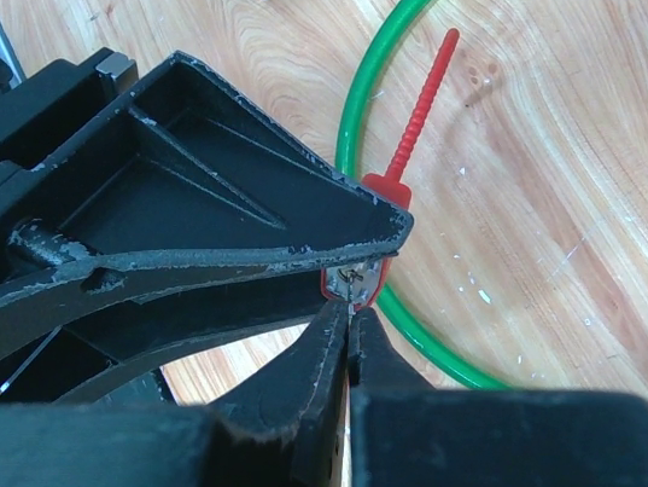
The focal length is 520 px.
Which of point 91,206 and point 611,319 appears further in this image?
point 611,319

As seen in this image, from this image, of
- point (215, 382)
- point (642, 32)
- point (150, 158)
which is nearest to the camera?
point (150, 158)

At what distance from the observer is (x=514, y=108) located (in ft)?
0.899

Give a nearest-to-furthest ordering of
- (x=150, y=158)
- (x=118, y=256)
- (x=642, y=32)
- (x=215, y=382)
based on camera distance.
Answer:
(x=118, y=256)
(x=150, y=158)
(x=642, y=32)
(x=215, y=382)

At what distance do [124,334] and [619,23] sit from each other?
0.893 ft

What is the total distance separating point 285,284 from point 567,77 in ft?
0.644

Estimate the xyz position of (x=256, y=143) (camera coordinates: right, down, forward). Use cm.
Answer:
(-1.9, -2.9, 15.1)

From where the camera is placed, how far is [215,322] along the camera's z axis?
165 millimetres

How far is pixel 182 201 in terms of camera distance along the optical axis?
5.48 inches

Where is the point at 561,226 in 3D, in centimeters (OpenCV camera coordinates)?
(12.6, -0.9, 26.3)

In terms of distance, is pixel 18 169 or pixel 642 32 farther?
pixel 642 32

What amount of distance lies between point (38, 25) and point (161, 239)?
1.192 feet

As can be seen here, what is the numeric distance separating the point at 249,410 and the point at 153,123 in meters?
0.085

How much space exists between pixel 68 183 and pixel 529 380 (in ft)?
0.777

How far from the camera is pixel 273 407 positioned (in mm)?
78

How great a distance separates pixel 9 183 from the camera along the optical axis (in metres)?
0.116

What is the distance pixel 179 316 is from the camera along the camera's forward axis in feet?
0.539

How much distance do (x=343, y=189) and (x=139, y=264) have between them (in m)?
0.059

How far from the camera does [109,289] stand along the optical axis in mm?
121

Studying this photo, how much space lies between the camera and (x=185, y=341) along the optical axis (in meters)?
0.161

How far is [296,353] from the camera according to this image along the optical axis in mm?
105

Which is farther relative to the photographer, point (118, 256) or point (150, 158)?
point (150, 158)

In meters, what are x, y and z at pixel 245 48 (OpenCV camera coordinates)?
(-0.050, -0.125, 0.339)
